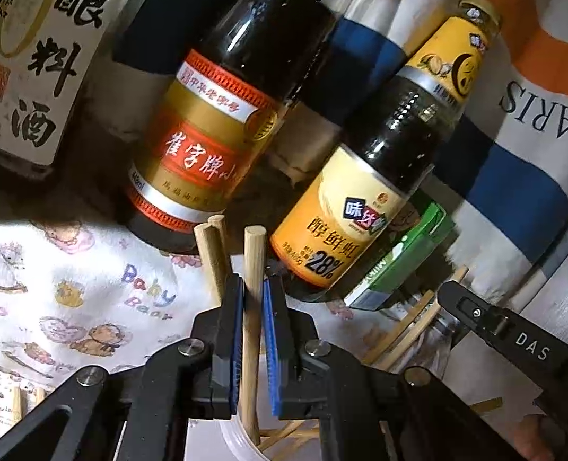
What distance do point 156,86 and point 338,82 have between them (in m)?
0.110

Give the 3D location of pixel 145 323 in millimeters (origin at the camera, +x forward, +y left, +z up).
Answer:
(168, 77, -54)

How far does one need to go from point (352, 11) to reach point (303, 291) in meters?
0.191

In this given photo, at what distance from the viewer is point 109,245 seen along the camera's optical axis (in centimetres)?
14.9

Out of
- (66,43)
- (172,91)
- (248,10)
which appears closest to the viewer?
(66,43)

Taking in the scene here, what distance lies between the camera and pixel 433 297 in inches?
9.58

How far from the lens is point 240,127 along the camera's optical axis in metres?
0.146

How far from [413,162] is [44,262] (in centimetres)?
20.9

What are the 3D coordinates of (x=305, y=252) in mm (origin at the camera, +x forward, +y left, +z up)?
(210, -14, -14)

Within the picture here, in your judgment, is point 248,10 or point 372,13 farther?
point 372,13

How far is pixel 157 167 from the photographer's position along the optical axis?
5.99 inches

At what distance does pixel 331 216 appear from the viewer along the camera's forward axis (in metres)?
0.199

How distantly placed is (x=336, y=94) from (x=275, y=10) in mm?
77

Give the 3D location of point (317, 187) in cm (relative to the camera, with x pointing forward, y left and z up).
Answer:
(20.6, -2.2, 2.7)

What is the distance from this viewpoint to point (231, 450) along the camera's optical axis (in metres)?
0.160

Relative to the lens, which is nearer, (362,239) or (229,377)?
(229,377)

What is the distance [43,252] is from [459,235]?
0.324 meters

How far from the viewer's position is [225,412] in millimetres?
65

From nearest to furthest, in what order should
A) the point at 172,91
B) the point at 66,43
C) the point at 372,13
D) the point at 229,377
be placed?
the point at 229,377 → the point at 66,43 → the point at 172,91 → the point at 372,13

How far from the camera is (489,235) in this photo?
247 mm

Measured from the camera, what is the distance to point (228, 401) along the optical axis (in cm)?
6.5

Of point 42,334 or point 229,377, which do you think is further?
point 42,334

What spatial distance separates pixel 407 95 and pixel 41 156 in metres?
0.202
